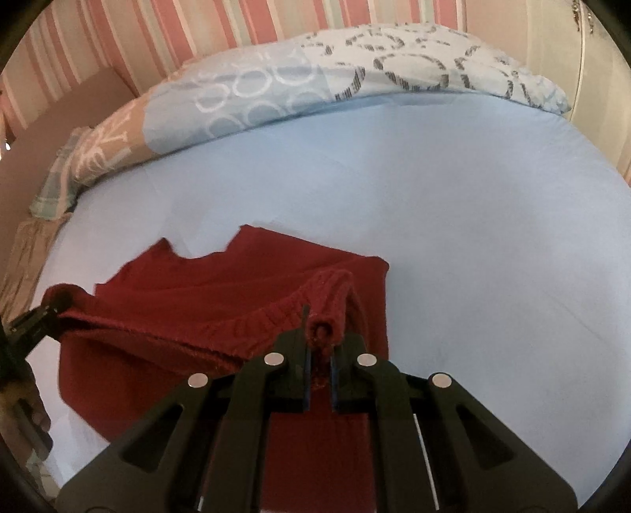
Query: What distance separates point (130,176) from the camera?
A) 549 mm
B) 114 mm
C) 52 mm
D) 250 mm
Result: A) 549 mm
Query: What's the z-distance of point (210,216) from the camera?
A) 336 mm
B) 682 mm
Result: A) 336 mm
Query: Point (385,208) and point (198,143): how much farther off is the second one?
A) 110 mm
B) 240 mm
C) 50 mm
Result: B) 240 mm
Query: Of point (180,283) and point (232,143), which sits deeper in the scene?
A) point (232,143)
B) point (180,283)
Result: A) point (232,143)
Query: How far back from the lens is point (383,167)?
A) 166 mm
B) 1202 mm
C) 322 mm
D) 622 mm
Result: C) 322 mm
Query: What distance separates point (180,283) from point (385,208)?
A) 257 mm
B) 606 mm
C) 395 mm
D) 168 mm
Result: A) 257 mm
